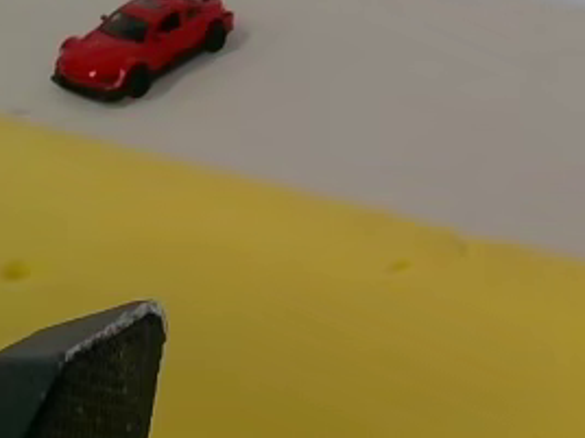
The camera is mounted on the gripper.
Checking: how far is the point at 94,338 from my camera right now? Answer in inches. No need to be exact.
3 inches
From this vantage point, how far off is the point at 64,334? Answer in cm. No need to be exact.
8 centimetres
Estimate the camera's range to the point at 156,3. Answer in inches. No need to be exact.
18 inches
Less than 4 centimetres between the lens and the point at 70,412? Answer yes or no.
no
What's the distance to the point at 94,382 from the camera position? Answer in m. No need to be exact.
0.08 metres
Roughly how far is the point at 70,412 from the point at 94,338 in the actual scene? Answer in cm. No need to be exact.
1 centimetre
